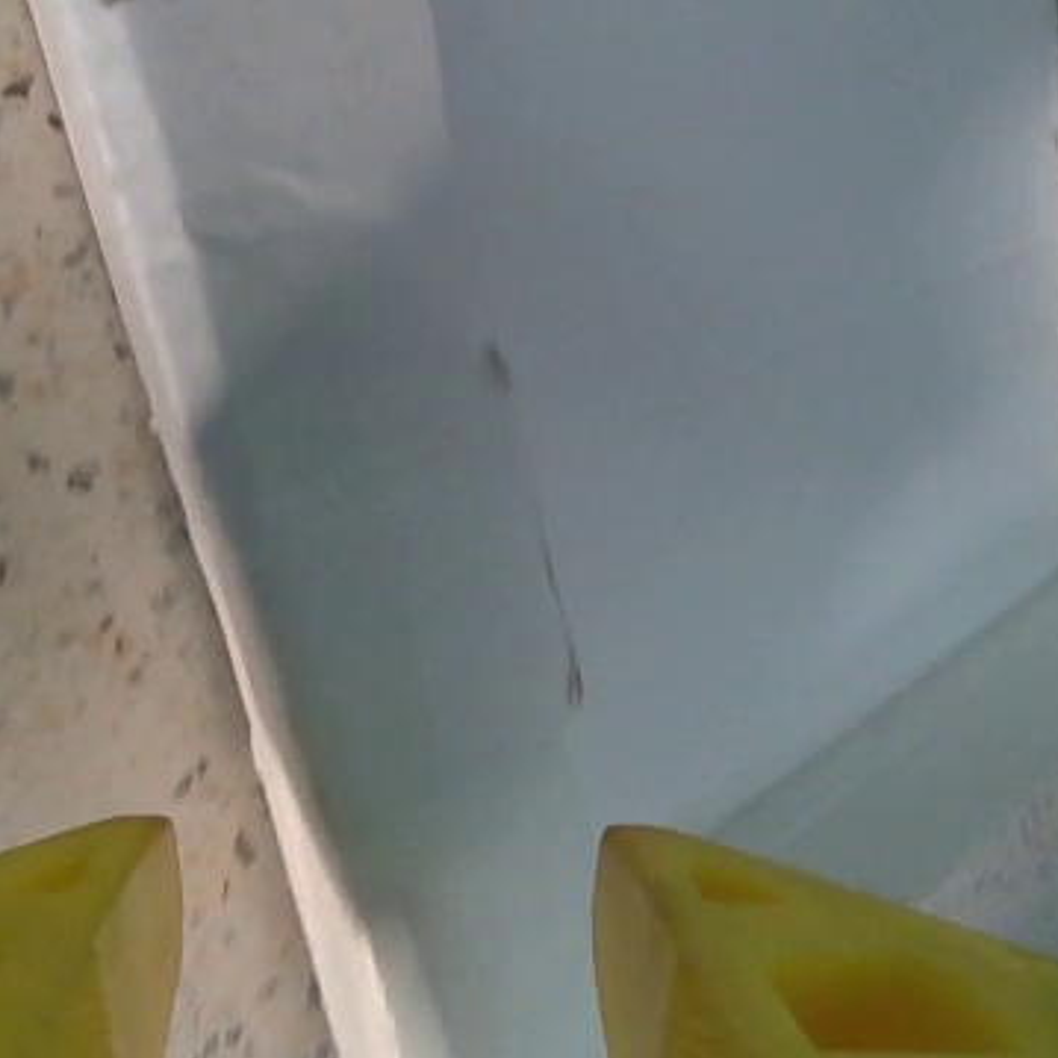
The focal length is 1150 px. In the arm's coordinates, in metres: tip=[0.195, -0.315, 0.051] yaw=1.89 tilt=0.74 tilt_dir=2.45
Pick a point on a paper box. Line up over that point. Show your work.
Paper box: pixel (682, 201)
Spot straight below the gripper: (172, 754)
Offset right in the picture ≈ 0.079 m
Offset up in the picture ≈ 0.064 m
Picture right, in the arm's axes = (cos(yaw), sin(yaw)) = (cos(1.89), sin(1.89)) = (-0.314, 0.949)
Picture up, in the arm's axes = (-sin(yaw), cos(yaw)) = (-0.949, -0.314)
Move = offset right · picture right + offset up · picture up = 0.079 · (-0.314, 0.949) + 0.064 · (-0.949, -0.314) = (-0.086, 0.055) m
New position = tip + move = (0.195, -0.315) + (-0.086, 0.055) = (0.109, -0.260) m
Length of the move = √((-0.086)² + 0.055²) = 0.102 m
Lined up before moving (within 0.02 m)? 0.102 ≥ 0.02, so no
